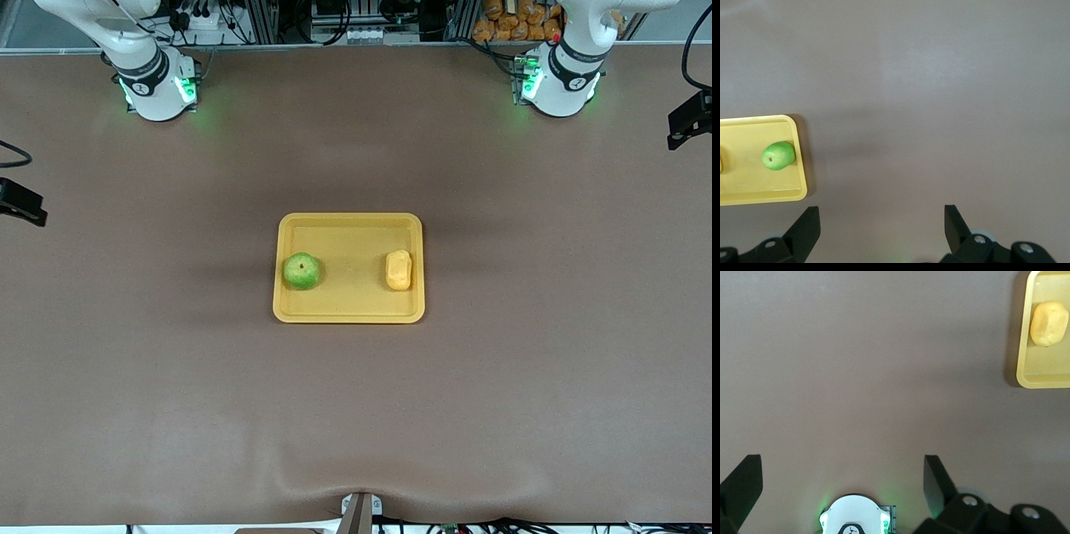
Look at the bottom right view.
(1) Give me the depth of the tray at (1054,380). I need it in meters. Number only.
Solution: 0.60
(2) What's the end-to-end length of the potato at (1049,324) (meters)? Number only.
Solution: 0.09
(3) Depth reading at the potato at (1049,324) (meters)? Number only.
Solution: 0.54
